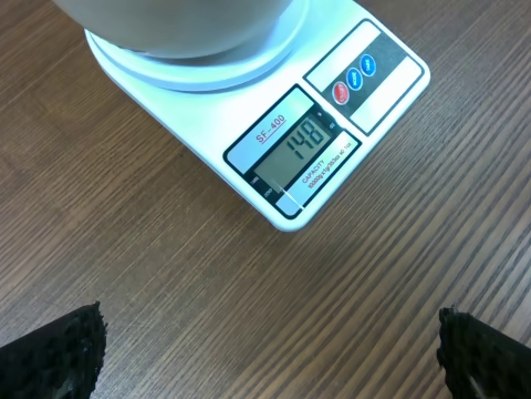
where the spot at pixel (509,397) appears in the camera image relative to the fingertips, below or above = below
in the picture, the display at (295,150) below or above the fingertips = above
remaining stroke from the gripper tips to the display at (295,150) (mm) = 134
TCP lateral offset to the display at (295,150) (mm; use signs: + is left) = -10
